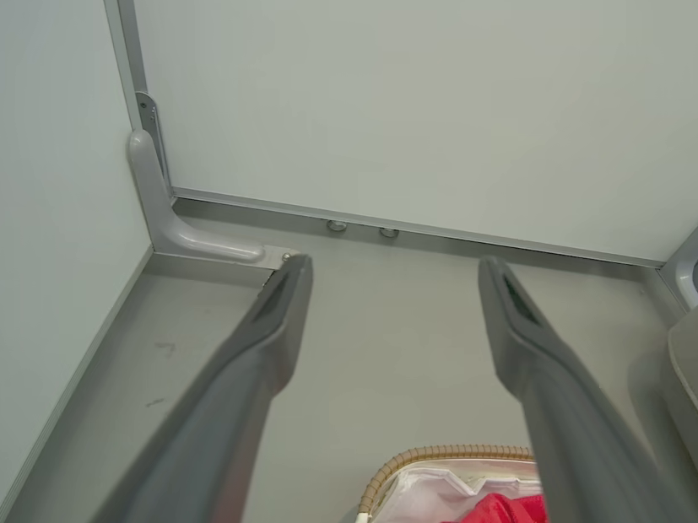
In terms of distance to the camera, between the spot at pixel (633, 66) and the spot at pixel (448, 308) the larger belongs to the spot at pixel (448, 308).
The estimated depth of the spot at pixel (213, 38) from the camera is 0.520 meters.
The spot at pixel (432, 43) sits 0.507 meters from the camera.
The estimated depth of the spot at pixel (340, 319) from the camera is 0.660 meters.
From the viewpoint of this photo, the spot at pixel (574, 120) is 0.567 meters away.
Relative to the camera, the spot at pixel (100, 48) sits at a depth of 0.406 meters.
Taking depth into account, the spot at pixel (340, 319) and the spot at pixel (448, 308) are 0.190 meters apart.
